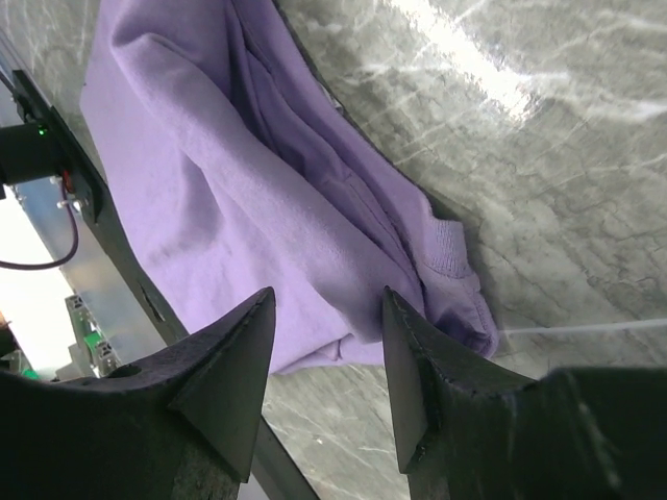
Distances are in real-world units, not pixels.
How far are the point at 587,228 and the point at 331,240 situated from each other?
8.0cm

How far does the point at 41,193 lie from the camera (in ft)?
2.326

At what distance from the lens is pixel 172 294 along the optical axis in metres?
0.282

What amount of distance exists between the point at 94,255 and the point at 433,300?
581 mm

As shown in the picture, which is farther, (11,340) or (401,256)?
(11,340)

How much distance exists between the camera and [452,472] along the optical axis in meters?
0.063

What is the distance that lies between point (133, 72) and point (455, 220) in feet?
0.410

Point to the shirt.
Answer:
[229,199]

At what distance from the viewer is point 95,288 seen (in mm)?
676

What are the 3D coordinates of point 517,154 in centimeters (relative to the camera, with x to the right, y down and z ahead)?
(5.5, -2.9, 12.6)

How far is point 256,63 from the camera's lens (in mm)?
180

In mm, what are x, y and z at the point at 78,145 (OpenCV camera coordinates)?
(-289, -113, 446)

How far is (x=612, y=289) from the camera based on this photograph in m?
0.122

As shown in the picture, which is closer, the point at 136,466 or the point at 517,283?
the point at 136,466

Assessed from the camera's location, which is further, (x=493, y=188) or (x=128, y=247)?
(x=128, y=247)

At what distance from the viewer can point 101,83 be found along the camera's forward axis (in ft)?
0.861

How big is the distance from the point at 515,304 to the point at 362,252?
58 mm

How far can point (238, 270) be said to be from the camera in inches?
9.28
